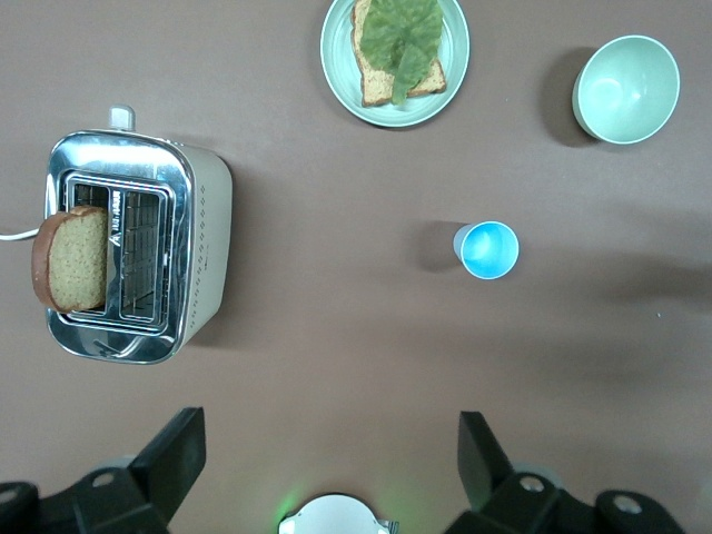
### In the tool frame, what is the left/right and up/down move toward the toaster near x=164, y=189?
19.2 cm left / 12.2 cm up

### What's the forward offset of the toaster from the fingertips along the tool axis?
29.1 cm

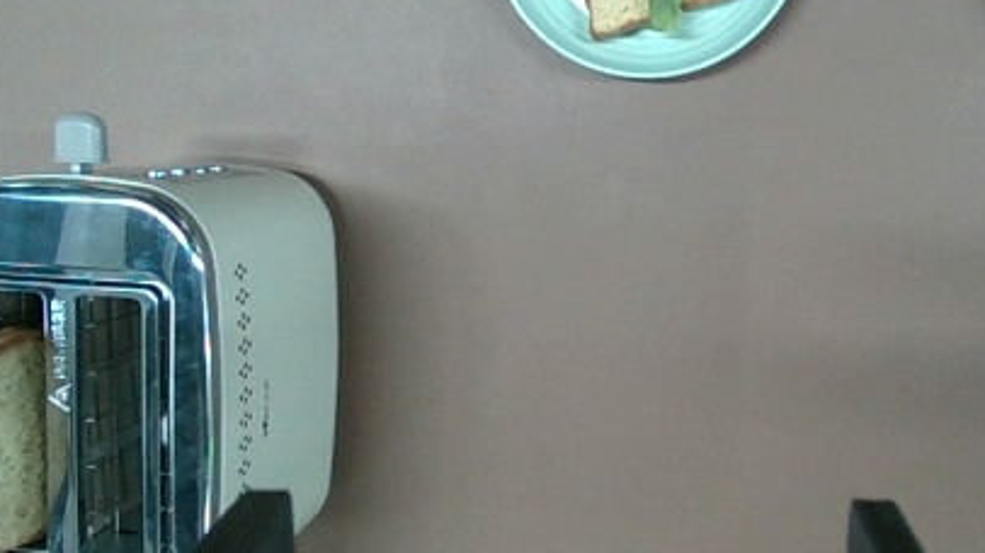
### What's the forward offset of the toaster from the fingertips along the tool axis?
29.6 cm

